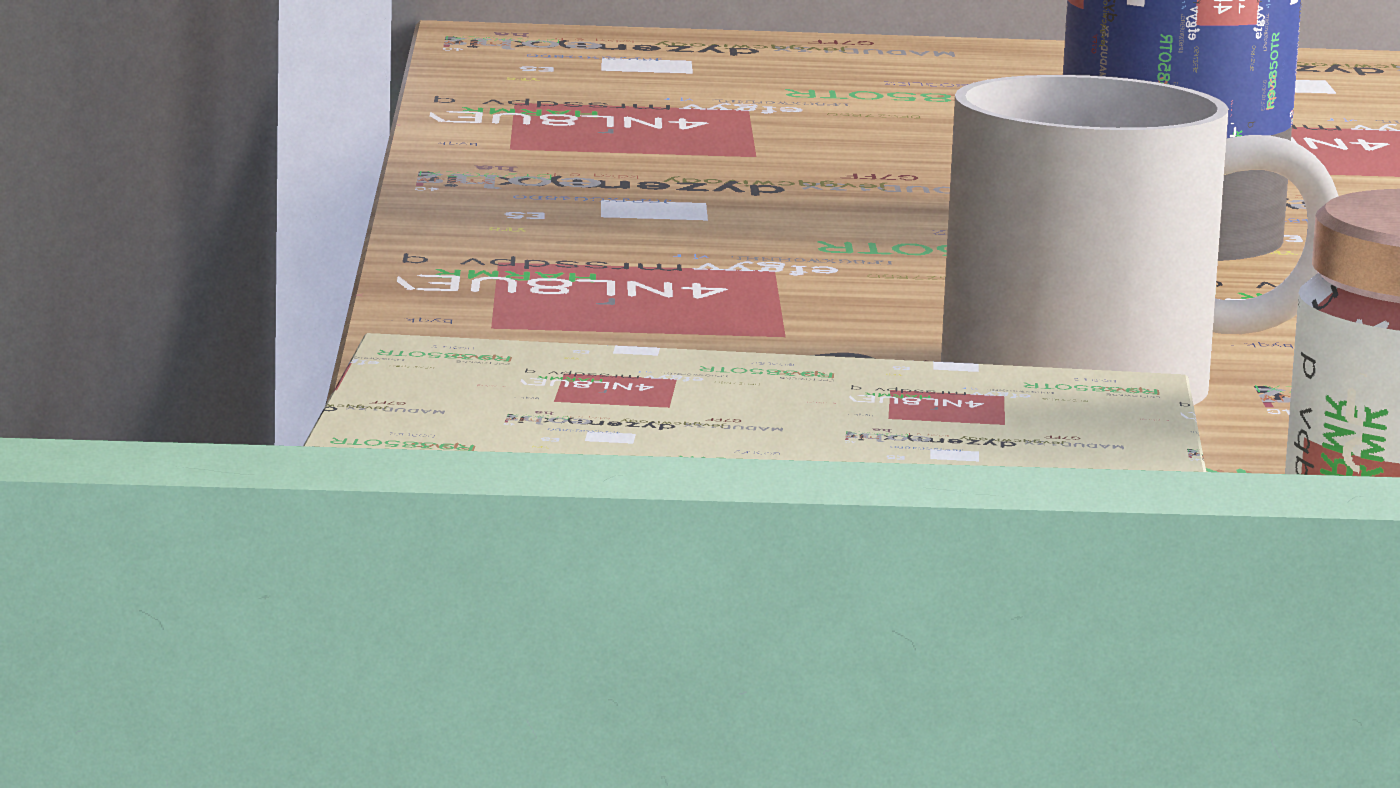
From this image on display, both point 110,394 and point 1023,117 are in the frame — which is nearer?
point 110,394

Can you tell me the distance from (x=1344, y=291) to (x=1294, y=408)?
32 millimetres

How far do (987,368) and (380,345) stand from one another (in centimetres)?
14.2

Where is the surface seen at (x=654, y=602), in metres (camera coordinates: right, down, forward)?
(-0.006, 0.027, 0.552)

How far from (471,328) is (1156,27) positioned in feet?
0.832

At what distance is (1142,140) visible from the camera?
3.799 feet

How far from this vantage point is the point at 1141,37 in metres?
1.348

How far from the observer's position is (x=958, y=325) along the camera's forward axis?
119.4cm

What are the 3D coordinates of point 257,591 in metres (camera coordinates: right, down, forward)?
(-0.058, 0.026, 0.550)

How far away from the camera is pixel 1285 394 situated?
3.968 ft

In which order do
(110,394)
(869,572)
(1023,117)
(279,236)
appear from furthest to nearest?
(279,236) > (1023,117) > (110,394) > (869,572)

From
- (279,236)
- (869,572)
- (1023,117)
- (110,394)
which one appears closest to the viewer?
(869,572)

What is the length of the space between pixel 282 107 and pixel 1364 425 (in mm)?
2705

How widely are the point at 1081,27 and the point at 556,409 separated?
1.544 ft

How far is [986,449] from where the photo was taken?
36.22 inches

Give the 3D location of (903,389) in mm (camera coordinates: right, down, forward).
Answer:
(47, -1, 965)

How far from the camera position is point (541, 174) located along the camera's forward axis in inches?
57.25

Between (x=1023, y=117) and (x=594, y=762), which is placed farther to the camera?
(x=1023, y=117)

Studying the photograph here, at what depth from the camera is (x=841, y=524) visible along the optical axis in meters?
0.549

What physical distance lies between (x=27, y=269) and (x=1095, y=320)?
0.333 meters

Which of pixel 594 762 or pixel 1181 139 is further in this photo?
pixel 1181 139

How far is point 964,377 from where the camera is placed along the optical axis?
97.7 centimetres

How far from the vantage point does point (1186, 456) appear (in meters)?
0.920
